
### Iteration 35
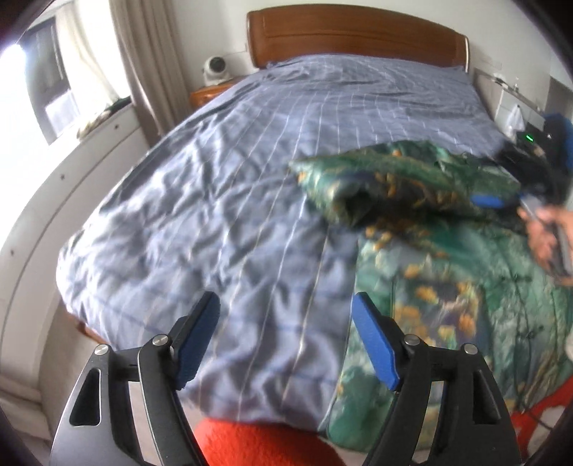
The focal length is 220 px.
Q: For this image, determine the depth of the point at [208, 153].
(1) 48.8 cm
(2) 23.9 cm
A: (1) 48.8 cm
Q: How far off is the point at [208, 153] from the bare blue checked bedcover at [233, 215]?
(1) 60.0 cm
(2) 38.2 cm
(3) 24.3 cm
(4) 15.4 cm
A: (3) 24.3 cm

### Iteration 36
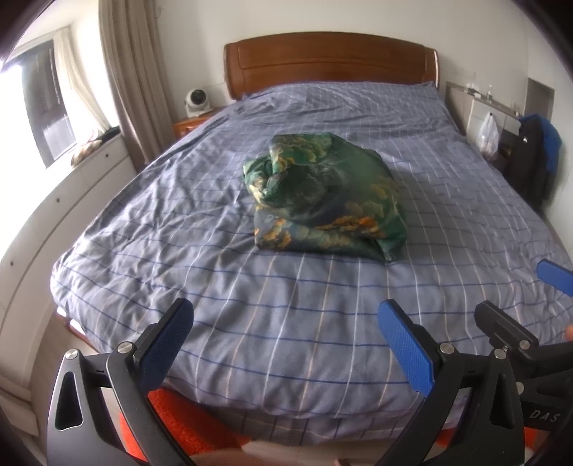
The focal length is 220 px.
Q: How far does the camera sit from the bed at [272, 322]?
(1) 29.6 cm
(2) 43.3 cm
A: (1) 29.6 cm
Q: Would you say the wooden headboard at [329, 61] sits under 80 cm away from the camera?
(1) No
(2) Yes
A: (1) No
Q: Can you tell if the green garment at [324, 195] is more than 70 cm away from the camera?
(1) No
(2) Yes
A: (1) No
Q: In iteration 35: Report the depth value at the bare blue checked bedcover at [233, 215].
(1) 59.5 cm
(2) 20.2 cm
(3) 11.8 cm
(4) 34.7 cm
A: (4) 34.7 cm
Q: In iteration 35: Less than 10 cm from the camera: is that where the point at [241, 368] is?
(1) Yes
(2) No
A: (2) No
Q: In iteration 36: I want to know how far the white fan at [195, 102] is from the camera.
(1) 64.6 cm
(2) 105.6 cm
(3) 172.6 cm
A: (3) 172.6 cm
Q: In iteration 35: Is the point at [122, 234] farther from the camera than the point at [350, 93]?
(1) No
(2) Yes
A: (1) No
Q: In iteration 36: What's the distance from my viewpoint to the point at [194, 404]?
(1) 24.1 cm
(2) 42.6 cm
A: (1) 24.1 cm
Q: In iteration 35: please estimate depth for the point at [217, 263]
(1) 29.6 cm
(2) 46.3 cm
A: (1) 29.6 cm
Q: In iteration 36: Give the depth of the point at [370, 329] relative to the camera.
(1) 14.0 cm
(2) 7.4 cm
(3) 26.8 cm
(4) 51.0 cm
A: (3) 26.8 cm
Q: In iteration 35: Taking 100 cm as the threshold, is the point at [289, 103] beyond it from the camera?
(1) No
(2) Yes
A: (1) No
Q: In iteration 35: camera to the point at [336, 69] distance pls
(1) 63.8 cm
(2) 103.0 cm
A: (2) 103.0 cm
